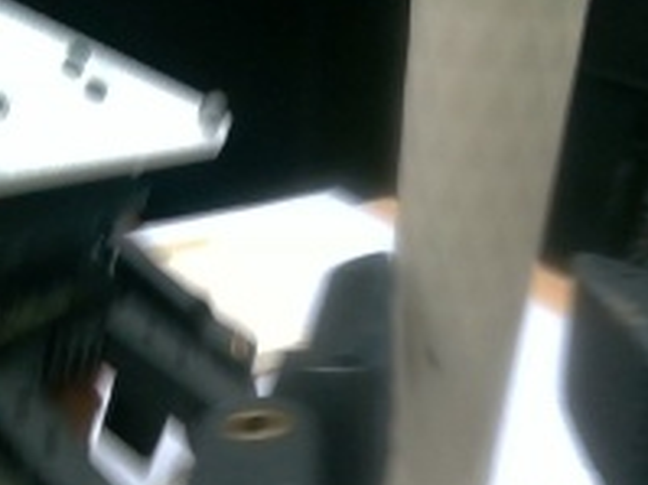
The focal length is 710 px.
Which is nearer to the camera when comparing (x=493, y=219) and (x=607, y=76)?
(x=493, y=219)

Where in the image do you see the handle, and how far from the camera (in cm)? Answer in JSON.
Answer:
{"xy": [477, 229], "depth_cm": 8.7}

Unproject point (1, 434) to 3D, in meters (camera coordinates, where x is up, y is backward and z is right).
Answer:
(-0.038, -0.148, -0.063)

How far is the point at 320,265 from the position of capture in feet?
1.928

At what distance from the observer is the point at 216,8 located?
134.9 centimetres

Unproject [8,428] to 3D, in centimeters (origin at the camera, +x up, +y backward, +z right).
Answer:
(-3.7, -14.8, -6.2)

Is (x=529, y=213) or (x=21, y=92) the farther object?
(x=21, y=92)

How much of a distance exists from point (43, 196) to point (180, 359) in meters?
0.051

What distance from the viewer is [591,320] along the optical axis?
0.087 metres

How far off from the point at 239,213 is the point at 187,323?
0.477m

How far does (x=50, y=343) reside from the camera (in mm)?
177

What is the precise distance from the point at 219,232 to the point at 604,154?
51.05 inches

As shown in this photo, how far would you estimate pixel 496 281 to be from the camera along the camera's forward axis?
0.293 ft

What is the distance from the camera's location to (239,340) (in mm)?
194

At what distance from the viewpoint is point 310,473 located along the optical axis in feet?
0.212

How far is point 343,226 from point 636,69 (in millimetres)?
1109

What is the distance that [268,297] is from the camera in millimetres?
531

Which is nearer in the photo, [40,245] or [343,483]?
[343,483]
